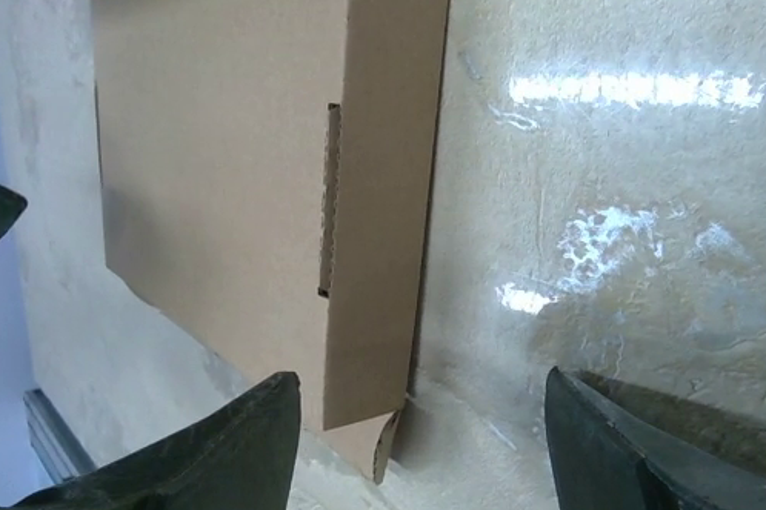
the plain brown corrugated-cardboard paper box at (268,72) z distance from camera: 16.8 cm.
the plain brown corrugated-cardboard paper box offset left or right of the jaws: Left 4.3 cm.
